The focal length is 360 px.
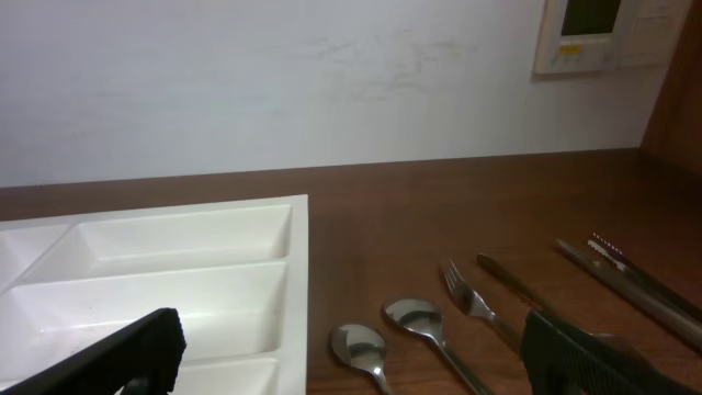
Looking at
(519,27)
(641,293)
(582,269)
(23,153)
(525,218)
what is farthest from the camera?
(23,153)

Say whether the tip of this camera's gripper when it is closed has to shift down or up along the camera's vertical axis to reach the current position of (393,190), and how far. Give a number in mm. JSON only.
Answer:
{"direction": "up", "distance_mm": 44}

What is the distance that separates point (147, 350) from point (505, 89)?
612mm

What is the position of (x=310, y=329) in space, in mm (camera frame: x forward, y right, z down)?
(312, -32, 117)

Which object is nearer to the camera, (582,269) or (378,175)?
(582,269)

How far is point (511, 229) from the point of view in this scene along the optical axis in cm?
43.2

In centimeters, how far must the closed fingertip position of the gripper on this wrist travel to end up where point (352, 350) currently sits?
21.4

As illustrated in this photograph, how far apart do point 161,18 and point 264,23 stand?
14.5 cm

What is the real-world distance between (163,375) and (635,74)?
742 millimetres

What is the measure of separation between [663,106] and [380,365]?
64.9 cm

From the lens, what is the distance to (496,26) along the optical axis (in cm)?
52.7

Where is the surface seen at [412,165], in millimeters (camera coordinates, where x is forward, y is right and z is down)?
(614, 112, -53)

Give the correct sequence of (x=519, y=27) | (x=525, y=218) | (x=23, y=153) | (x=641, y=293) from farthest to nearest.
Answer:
(x=23, y=153), (x=519, y=27), (x=525, y=218), (x=641, y=293)

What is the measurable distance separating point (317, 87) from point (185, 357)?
0.413 meters

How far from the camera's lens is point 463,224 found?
44.7 centimetres

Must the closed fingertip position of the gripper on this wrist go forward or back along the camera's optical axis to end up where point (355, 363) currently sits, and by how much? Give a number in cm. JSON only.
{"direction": "forward", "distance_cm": 18.1}

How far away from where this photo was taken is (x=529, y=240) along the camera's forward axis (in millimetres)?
411

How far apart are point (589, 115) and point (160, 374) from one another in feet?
2.333

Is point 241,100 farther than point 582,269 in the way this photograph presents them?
Yes

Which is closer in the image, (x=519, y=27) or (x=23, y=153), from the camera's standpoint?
(x=519, y=27)

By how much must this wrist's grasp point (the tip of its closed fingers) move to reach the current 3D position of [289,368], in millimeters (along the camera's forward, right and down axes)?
(128, -37, 74)

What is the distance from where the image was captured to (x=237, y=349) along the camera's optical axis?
11.66 inches

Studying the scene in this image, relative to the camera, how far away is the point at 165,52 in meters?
0.523

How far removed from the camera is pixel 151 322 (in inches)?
3.26

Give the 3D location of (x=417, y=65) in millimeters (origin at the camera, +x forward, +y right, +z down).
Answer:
(549, 107, -202)

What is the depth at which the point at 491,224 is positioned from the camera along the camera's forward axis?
0.444 metres

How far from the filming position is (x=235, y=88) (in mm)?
553
